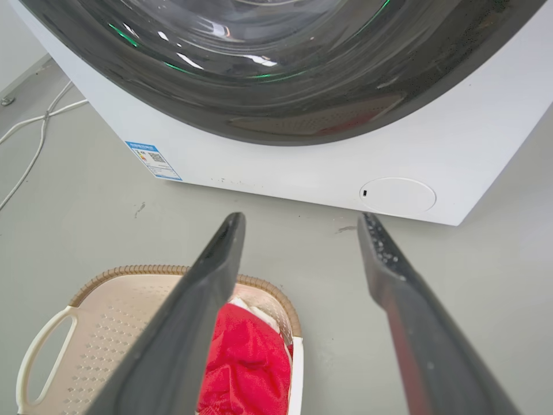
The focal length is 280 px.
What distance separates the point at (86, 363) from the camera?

I'd estimate 39.9 centimetres.

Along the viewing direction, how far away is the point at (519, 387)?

35.7 centimetres, roughly.

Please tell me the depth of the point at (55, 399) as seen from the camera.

Roughly 35.0 centimetres.

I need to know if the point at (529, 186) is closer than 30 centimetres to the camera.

nope

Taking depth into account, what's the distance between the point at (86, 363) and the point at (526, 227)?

Roughly 74.9 centimetres in a straight line.

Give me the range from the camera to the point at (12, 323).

Roughly 55.0 centimetres.

